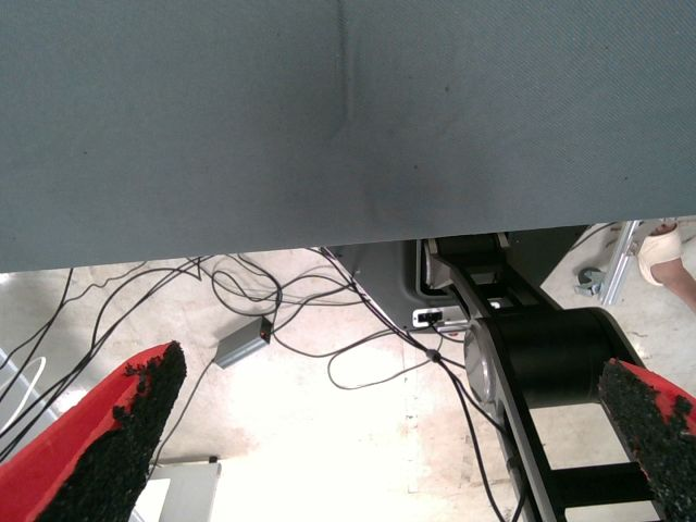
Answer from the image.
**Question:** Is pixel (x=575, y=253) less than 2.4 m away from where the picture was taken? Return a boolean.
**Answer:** True

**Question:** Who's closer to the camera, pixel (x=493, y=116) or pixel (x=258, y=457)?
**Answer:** Pixel (x=493, y=116).

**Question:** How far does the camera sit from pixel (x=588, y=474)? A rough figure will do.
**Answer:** ~0.4 m.

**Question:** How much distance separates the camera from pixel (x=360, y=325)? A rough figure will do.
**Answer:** ~1.4 m.

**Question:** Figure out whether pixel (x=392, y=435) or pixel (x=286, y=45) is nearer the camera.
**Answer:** Pixel (x=286, y=45).

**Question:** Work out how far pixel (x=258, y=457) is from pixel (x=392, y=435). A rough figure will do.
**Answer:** ~0.6 m.

